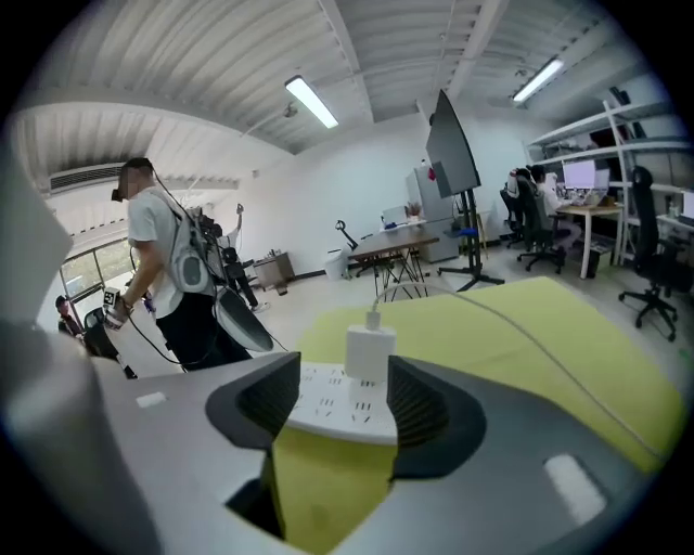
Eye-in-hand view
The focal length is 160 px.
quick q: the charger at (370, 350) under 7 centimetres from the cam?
nope
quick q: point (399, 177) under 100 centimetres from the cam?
nope
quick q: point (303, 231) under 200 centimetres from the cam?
nope
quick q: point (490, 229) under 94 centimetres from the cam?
nope
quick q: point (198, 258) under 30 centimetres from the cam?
nope
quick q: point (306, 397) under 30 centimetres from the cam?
yep
